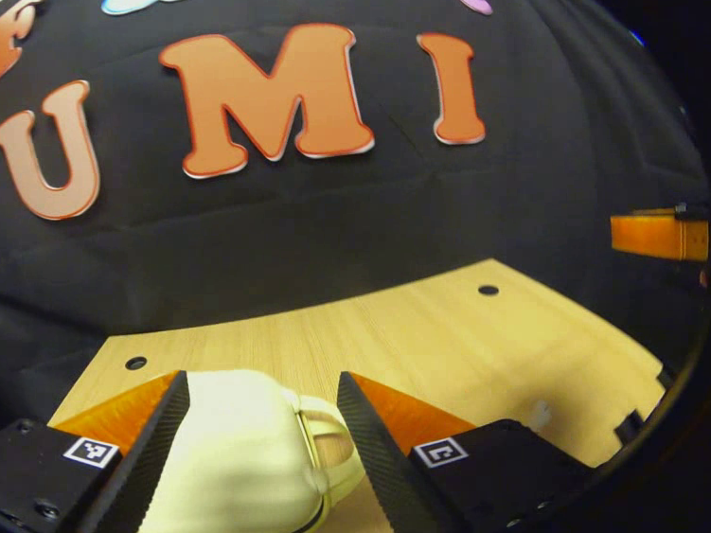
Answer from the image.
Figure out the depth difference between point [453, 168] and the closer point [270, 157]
10.5 cm

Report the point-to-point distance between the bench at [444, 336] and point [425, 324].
6.0 cm

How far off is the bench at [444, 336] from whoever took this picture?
55.7 cm

